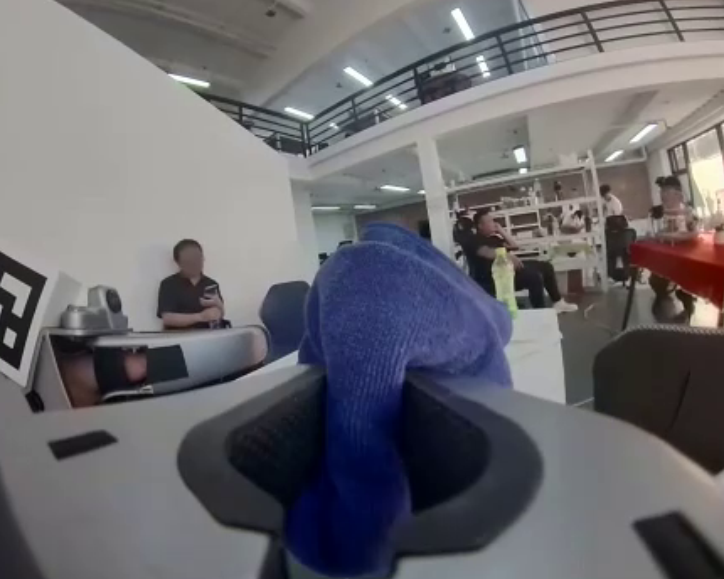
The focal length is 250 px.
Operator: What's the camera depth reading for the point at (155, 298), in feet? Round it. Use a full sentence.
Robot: The point at (155, 298) is at a depth of 5 feet.
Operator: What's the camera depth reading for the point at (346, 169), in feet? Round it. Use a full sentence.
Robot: The point at (346, 169) is at a depth of 14 feet.
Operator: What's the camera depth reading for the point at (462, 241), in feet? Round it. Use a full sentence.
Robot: The point at (462, 241) is at a depth of 8 feet.
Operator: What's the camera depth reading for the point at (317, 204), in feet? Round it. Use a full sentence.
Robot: The point at (317, 204) is at a depth of 22 feet.
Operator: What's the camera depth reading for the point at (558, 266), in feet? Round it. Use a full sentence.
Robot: The point at (558, 266) is at a depth of 9 feet.
